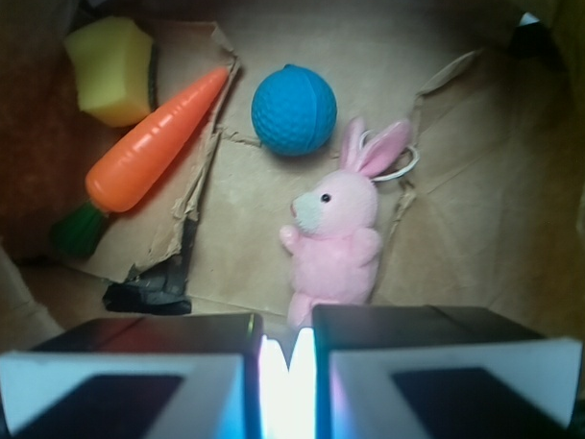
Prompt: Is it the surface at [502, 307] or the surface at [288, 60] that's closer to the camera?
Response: the surface at [502, 307]

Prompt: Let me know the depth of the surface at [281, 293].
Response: roughly 6.7 in

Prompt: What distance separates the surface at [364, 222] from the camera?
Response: roughly 5.5 in

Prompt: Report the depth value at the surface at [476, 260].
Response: roughly 6.3 in

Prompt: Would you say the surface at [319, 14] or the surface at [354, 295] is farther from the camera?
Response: the surface at [319, 14]

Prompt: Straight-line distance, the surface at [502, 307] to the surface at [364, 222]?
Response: roughly 3.2 in

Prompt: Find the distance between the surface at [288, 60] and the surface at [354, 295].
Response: roughly 5.0 in

